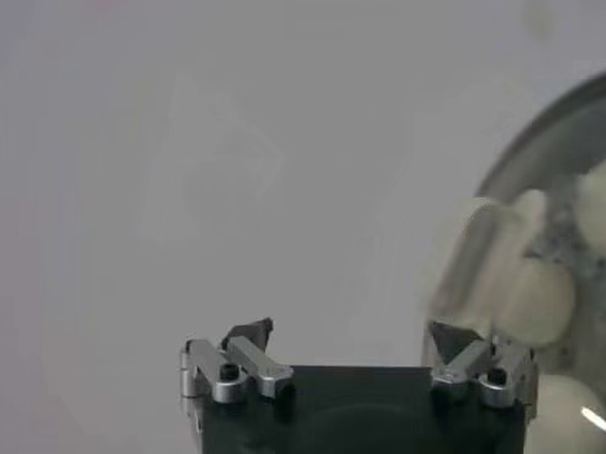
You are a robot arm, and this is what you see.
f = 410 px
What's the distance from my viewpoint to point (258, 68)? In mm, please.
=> 553 mm.
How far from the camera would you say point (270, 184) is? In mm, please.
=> 570 mm.
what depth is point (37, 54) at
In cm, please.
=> 56.2 cm.
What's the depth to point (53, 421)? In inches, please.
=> 24.0 in.
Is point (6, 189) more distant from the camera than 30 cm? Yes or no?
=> Yes.
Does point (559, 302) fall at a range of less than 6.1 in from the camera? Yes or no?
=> No.
